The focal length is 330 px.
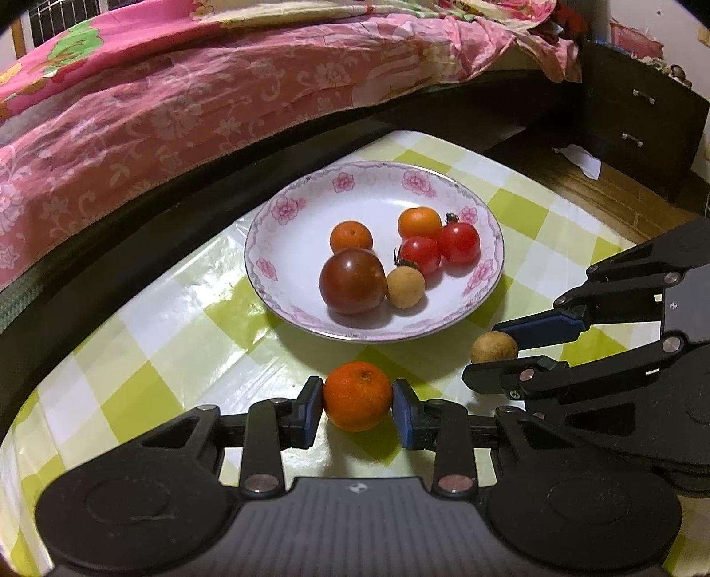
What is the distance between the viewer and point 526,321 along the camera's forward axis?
0.157 meters

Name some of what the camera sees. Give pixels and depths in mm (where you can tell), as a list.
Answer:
- dark tomato (353, 281): 188 mm
- small orange mandarin (357, 396): 138 mm
- longan (494, 347): 159 mm
- dark drawer cabinet (639, 120)
- white flowered plate (275, 240): 244 mm

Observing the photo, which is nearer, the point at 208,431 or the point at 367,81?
the point at 208,431

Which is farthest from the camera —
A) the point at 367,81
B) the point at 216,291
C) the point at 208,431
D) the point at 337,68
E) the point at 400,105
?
the point at 400,105

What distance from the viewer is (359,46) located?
0.276m

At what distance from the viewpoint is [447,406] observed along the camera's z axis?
0.354 ft

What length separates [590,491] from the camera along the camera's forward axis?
0.045 m

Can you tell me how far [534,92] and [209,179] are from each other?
0.839m

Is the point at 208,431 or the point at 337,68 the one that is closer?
the point at 208,431

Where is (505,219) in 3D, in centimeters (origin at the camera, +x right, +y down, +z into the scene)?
(13.6, -8.0, 27.3)

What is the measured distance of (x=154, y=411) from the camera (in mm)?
181

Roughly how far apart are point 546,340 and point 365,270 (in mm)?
108

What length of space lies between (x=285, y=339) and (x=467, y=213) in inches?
6.63

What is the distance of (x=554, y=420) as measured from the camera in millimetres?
93

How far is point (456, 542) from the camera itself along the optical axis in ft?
0.139

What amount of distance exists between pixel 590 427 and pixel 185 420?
12.5cm

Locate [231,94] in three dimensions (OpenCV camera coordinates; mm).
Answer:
(-107, -182, 225)

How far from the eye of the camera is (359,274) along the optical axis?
188 millimetres
